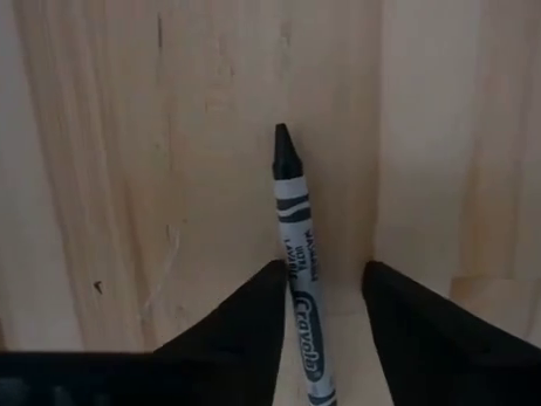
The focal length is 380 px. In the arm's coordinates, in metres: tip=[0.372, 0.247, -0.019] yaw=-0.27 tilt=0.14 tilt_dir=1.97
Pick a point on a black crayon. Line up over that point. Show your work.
Black crayon: at (293, 222)
Going straight down, the gripper lands at: (331, 280)
Gap right in the picture ≈ -0.008 m
Gap up in the picture ≈ 0.025 m
Picture right, in the arm's axes = (cos(yaw), sin(yaw)) = (cos(-0.27), sin(-0.27)) = (0.964, -0.267)
Picture up, in the arm's axes = (-sin(yaw), cos(yaw)) = (0.267, 0.964)
Move = gap right × picture right + gap up × picture up = -0.008 × (0.964, -0.267) + 0.025 × (0.267, 0.964) = (-0.001, 0.026) m
New position = tip + move = (0.372, 0.247) + (-0.001, 0.026) = (0.371, 0.273) m
Length of the move = √((-0.001)² + 0.026²) = 0.026 m
Already lined up (within 0.02 m)? 0.026 ≥ 0.02, so no
